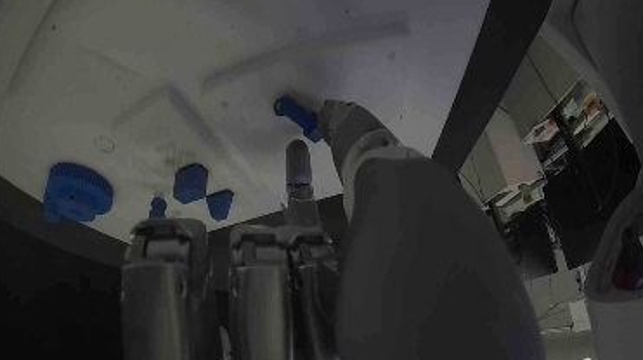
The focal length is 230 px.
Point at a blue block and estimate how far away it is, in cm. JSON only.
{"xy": [189, 182], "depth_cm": 13.3}
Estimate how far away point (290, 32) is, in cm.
9.5
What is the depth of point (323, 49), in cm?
10.1
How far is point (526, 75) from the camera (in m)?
0.723
